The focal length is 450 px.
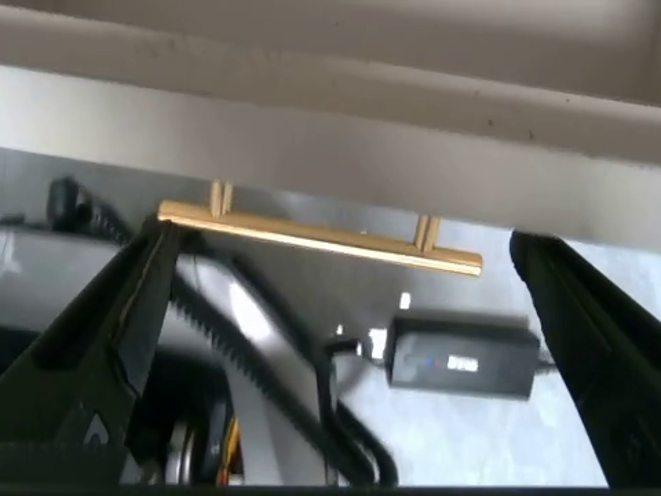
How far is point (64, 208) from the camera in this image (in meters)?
0.455

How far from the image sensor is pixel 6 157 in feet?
2.151

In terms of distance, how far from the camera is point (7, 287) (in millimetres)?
443

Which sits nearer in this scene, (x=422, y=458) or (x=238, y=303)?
(x=238, y=303)

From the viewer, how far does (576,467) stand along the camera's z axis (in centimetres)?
71.5

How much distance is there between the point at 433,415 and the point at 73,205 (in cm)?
57.5

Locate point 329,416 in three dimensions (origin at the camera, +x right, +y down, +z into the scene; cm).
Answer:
(-0.1, 17.3, 46.4)

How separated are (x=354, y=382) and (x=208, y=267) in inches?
14.28

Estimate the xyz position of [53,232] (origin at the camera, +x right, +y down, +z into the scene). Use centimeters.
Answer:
(-27.8, -1.6, 44.1)

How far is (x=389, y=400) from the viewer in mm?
701

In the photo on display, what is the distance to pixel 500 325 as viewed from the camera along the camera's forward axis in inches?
26.39

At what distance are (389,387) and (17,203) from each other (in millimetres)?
637

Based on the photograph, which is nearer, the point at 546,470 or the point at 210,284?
the point at 210,284

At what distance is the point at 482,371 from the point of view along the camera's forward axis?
649 millimetres

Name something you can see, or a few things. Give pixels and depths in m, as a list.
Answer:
- black box [455,361]: 0.647 m

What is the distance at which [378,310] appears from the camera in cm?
68.4

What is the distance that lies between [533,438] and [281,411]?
0.468 m
